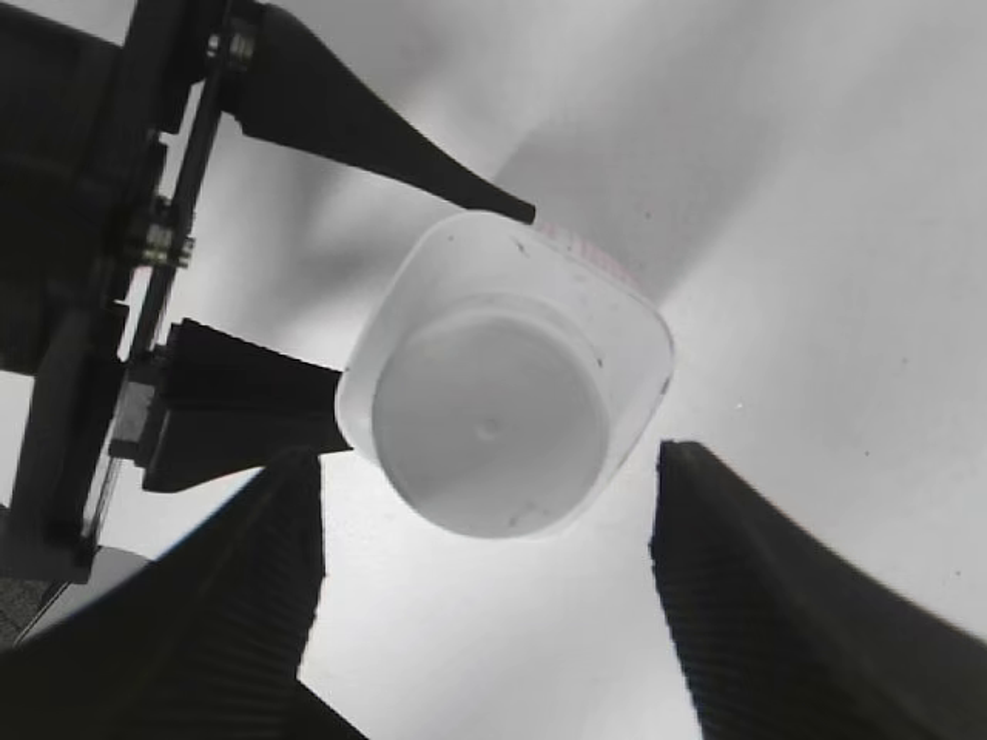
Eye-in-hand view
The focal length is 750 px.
which farther the cap or the bottle: the bottle
the bottle measured width: 0.06 metres
